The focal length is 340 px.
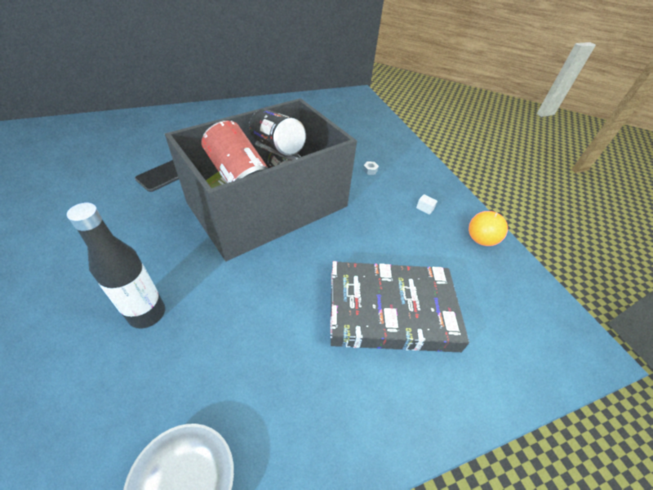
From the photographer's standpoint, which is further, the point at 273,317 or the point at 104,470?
the point at 273,317

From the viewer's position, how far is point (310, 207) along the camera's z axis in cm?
70.4

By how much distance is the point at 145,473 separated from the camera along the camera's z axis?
413 millimetres

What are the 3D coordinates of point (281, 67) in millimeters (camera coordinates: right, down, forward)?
(-143, -562, 1077)

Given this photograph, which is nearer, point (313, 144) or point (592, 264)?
point (313, 144)

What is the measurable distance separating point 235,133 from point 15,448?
530mm

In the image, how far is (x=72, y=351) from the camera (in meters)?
0.521

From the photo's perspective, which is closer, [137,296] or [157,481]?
[157,481]

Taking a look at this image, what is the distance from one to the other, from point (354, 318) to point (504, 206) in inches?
68.86

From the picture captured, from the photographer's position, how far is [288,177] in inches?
24.00

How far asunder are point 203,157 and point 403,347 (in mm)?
534

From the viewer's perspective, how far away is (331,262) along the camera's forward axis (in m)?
0.670

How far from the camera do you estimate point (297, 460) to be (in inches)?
17.56

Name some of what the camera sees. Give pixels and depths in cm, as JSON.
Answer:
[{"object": "block", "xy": [426, 204], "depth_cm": 77.2}, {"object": "bottle", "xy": [117, 269], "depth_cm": 45.1}, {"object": "can", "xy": [277, 131], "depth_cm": 60.4}, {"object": "book", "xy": [395, 308], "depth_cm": 56.9}]

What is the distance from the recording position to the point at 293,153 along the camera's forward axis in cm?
64.0

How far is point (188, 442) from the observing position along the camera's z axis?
44.1 centimetres

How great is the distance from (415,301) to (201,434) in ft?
1.226

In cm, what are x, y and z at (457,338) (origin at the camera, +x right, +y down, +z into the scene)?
(20.8, 14.8, 53.9)
